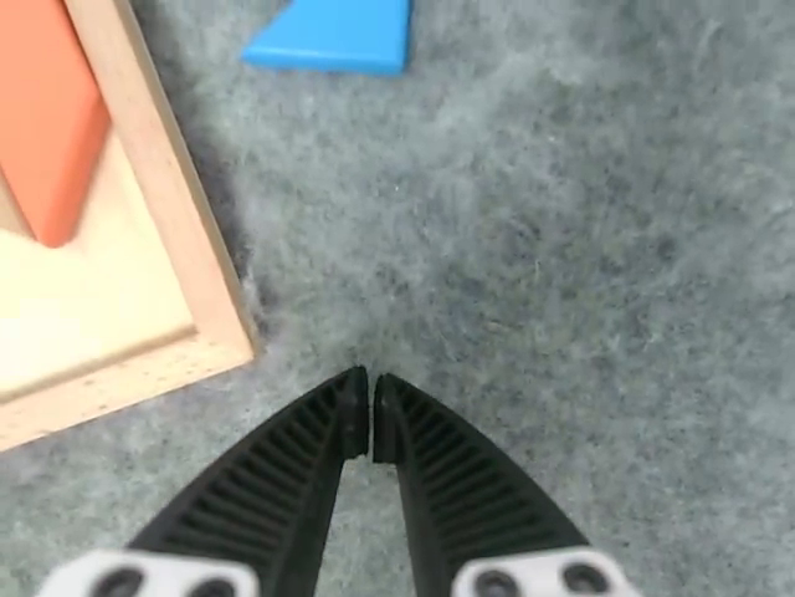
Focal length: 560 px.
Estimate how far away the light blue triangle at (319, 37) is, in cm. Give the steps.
Physical size ≈ 3.2 cm
Edges: (252, 37), (408, 37)
Size in pixels = 408 - 252 = 156 px
Depth = focal length * physical size / size in pixels = 560 * 3.2 / 156 = 11.5 cm
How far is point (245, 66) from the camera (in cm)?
12.5
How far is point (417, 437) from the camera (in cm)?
10.6
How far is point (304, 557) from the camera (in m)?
0.086
